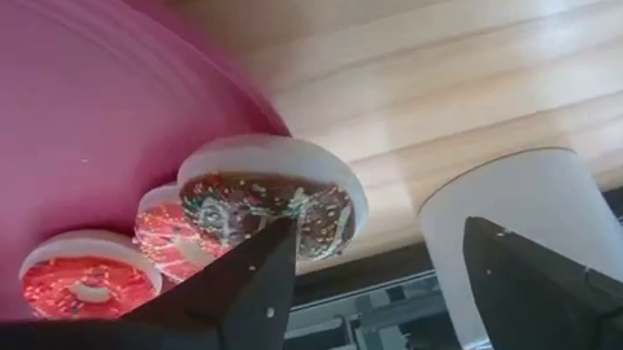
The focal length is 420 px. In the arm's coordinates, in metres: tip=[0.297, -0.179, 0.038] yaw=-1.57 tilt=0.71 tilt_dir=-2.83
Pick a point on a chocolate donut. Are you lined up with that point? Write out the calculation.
Chocolate donut: at (274, 209)
Spot straight below the gripper: (342, 96)
Offset right in the picture ≈ -0.026 m
Offset up in the picture ≈ 0.009 m, after correcting for the viewing angle (in raw pixels, the point is below the landing spot)
Picture right, in the arm's axes = (cos(yaw), sin(yaw)) = (cos(-1.57), sin(-1.57)) = (0.001, -1.000)
Picture up, in the arm's axes = (-sin(yaw), cos(yaw)) = (1.000, 0.001)
Move = offset right · picture right + offset up · picture up = -0.026 · (0.001, -1.000) + 0.009 · (1.000, 0.001) = (0.009, 0.026) m
Target = tip + move = (0.297, -0.179) + (0.009, 0.026) = (0.306, -0.153) m
Distance to move = √(0.009² + 0.026²) = 0.028 m
Lined up (within 0.02 m)? 0.028 ≥ 0.02, so no
